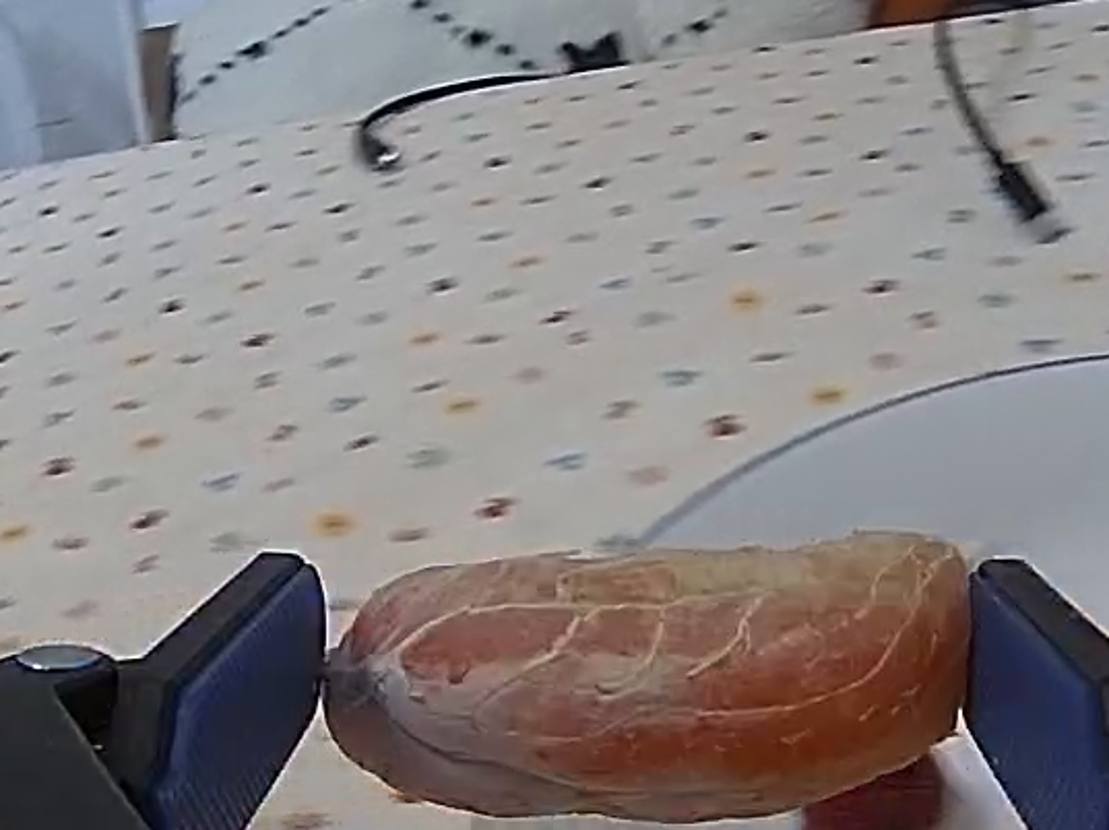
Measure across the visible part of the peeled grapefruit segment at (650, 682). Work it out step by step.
True size ≈ 2.5 cm
Endpoints: (642, 551), (660, 823)
Apparent size = √((660 − 642)² + (823 − 551)²) = 273 px
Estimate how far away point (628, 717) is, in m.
0.127
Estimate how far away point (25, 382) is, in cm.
43.0
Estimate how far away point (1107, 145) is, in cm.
46.2
